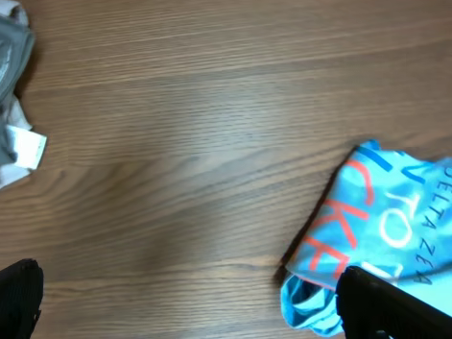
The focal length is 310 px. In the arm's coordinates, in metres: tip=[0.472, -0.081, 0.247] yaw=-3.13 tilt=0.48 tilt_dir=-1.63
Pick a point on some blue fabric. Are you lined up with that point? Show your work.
Blue fabric: pixel (409, 208)
Where the gripper would land: (182, 201)
Error right in the image ≈ 0.229 m
Error up in the image ≈ -0.004 m
Image right, in the arm's axes = (cos(yaw), sin(yaw)) = (cos(-3.13), sin(-3.13)) = (-1.000, -0.012)
Image up, in the arm's axes = (-sin(yaw), cos(yaw)) = (0.012, -1.000)
Move = error right · image right + error up · image up = 0.229 · (-1.000, -0.012) + (-0.004) · (0.012, -1.000) = (-0.229, 0.001) m
Goal = tip + move = (0.472, -0.081) + (-0.229, 0.001) = (0.243, -0.080) m
Length of the move = √((-0.229)² + 0.001²) = 0.229 m
Lined up (within 0.02 m)? 0.229 ≥ 0.02, so no
